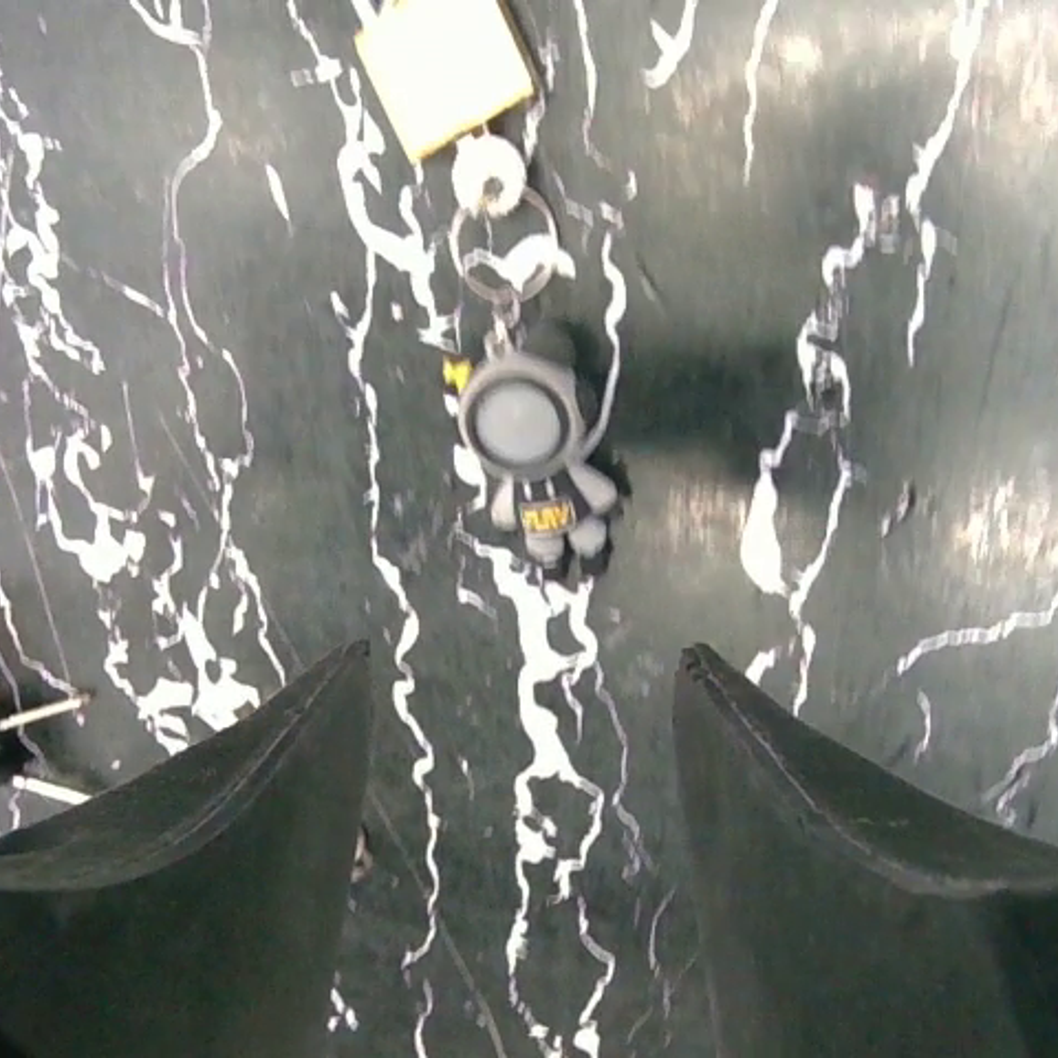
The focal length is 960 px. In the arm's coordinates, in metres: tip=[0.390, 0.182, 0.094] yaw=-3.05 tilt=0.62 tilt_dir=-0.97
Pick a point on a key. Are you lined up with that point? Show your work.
Key: pixel (490, 175)
Where the gripper would land, going straight down: (596, 516)
Gap right in the picture: about -0.026 m
Gap up in the picture: about 0.072 m
Picture right, in the arm's axes = (cos(yaw), sin(yaw)) = (cos(-3.05), sin(-3.05)) = (-0.996, -0.091)
Picture up, in the arm's axes = (-sin(yaw), cos(yaw)) = (0.091, -0.996)
Move = gap right * picture right + gap up * picture up = -0.026 * (-0.996, -0.091) + 0.072 * (0.091, -0.996) = (0.032, -0.069) m
Target = tip + move = (0.390, 0.182) + (0.032, -0.069) = (0.422, 0.113) m
Distance to move = sqrt(0.032^2 + (-0.069)^2) = 0.076 m
Lined up (within 0.02 m)? 0.076 >= 0.02, so no
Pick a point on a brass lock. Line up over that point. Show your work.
Brass lock: pixel (441, 67)
Where the gripper would land, going straight down: (596, 516)
Gap right in the picture: about -0.032 m
Gap up in the picture: about 0.091 m
Picture right, in the arm's axes = (cos(yaw), sin(yaw)) = (cos(-3.05), sin(-3.05)) = (-0.996, -0.091)
Picture up, in the arm's axes = (-sin(yaw), cos(yaw)) = (0.091, -0.996)
Move = gap right * picture right + gap up * picture up = -0.032 * (-0.996, -0.091) + 0.091 * (0.091, -0.996) = (0.040, -0.088) m
Target = tip + move = (0.390, 0.182) + (0.040, -0.088) = (0.430, 0.094) m
Distance to move = sqrt(0.040^2 + (-0.088)^2) = 0.097 m
Lined up to begin with (within 0.02 m)? 0.097 >= 0.02, so no
